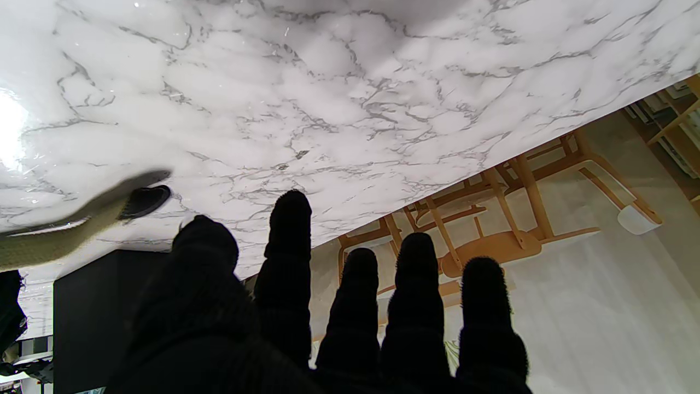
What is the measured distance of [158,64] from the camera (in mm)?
146

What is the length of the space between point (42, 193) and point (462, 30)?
309 mm

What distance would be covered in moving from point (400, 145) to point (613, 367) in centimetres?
49.1

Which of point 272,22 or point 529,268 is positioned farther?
point 529,268

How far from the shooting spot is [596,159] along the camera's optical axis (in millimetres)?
535

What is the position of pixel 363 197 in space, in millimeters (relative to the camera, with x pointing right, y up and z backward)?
(28, 16, -406)

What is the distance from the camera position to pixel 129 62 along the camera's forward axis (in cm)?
14.1

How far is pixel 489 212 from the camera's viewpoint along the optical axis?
0.59 m

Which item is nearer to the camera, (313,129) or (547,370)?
(313,129)

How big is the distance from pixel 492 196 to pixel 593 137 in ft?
0.67

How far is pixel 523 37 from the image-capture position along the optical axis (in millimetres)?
195

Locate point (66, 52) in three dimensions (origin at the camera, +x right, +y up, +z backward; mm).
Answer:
(-121, 69, -128)

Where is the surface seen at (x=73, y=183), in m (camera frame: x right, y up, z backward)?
(-0.196, 0.019, -0.214)

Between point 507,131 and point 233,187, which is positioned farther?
point 507,131

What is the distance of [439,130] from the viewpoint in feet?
0.94

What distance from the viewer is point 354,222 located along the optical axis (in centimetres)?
51.1

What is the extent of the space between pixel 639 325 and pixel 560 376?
14.0cm

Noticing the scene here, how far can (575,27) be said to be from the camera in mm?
199

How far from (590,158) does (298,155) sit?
0.56 meters

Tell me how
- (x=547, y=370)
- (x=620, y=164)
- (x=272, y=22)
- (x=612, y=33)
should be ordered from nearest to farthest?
(x=272, y=22)
(x=612, y=33)
(x=547, y=370)
(x=620, y=164)

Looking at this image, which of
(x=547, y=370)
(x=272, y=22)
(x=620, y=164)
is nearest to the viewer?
(x=272, y=22)

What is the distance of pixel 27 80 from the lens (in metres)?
0.13

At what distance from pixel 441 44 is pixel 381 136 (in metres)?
0.10
